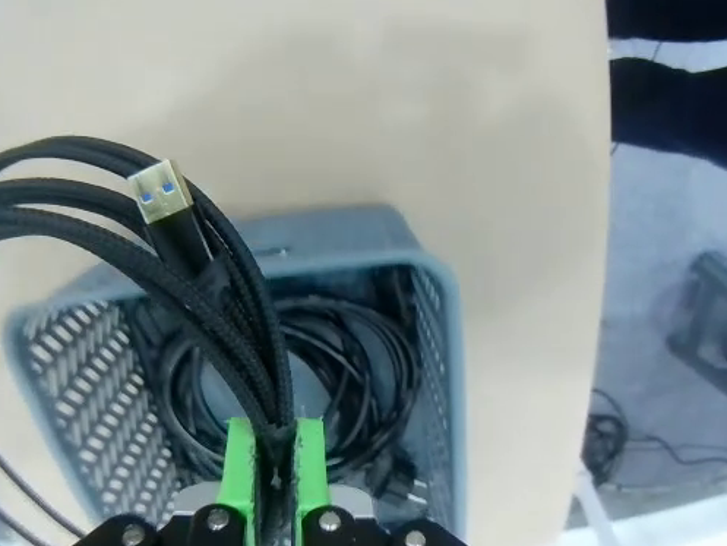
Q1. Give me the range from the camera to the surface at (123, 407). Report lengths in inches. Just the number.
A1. 13.0

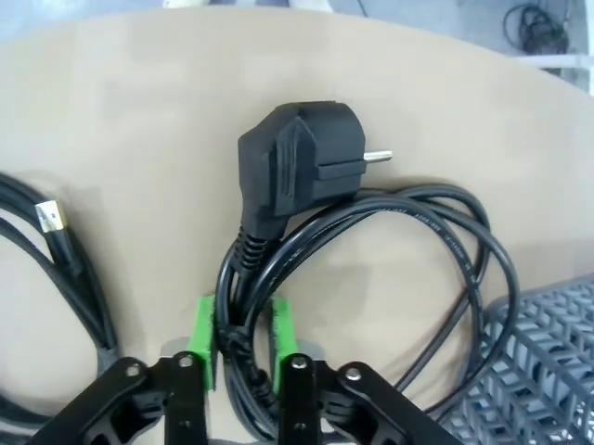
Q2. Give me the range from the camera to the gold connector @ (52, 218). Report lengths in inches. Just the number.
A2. 4.4

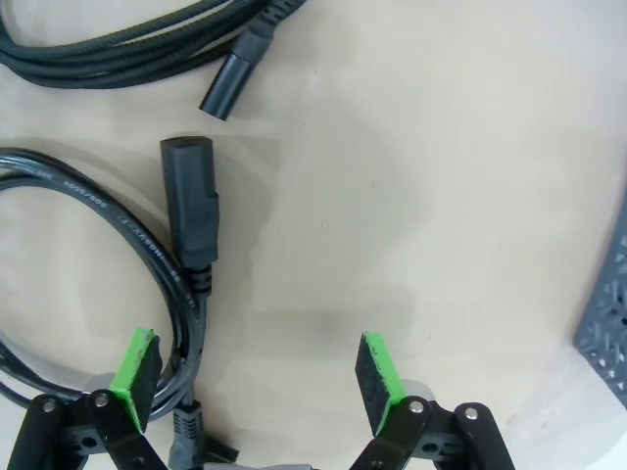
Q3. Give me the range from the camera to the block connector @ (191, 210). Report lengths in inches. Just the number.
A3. 4.5

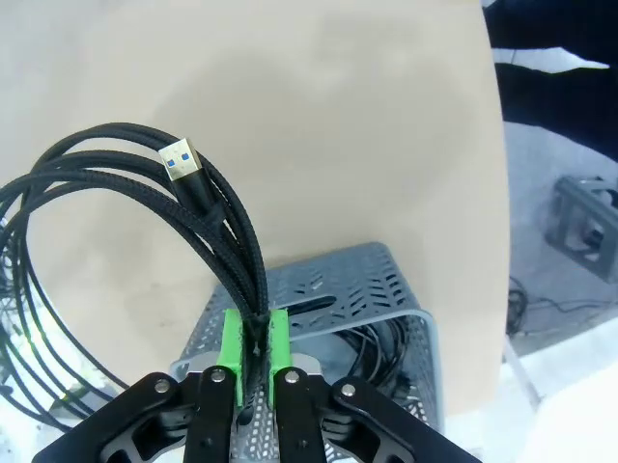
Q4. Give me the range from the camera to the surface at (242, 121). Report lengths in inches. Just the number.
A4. 11.8

